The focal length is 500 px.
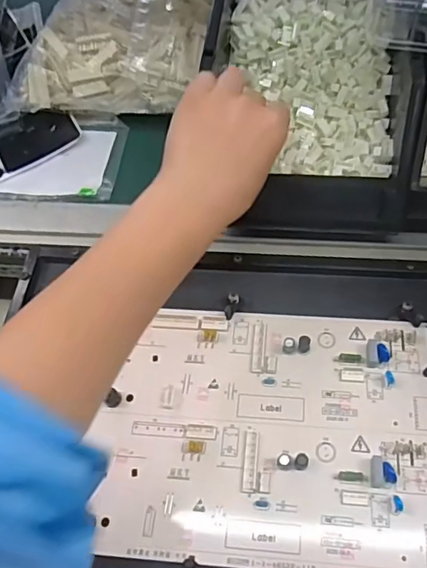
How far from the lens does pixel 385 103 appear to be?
15.65 inches

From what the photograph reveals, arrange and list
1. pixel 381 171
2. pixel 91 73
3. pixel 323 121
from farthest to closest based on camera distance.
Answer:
pixel 91 73, pixel 323 121, pixel 381 171

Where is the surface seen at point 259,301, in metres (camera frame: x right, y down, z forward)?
(0.036, 0.014, 0.395)

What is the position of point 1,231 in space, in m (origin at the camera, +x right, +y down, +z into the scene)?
(-0.183, -0.045, 0.448)

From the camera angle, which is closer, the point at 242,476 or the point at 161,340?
the point at 242,476

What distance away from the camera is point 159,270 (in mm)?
274

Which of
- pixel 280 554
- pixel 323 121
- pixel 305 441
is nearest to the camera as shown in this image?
pixel 280 554

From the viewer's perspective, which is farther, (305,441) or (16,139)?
(16,139)

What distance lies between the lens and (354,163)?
1.246 feet

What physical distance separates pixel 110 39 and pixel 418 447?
0.42 metres

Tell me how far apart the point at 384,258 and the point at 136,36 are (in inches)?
11.44

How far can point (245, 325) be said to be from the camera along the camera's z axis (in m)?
0.39

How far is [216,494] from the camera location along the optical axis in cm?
32.6

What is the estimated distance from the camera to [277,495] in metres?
0.32

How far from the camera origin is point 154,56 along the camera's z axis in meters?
0.45

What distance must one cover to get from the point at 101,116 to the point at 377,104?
262mm

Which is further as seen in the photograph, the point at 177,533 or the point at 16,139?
the point at 16,139

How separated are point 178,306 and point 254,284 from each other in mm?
61

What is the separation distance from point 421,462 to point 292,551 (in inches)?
4.00

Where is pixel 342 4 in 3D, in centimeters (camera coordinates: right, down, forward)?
(10.5, -22.8, 41.1)

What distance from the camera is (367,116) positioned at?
0.40 meters

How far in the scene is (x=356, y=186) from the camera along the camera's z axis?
37.2 centimetres

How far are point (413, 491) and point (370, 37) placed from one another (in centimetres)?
34.2
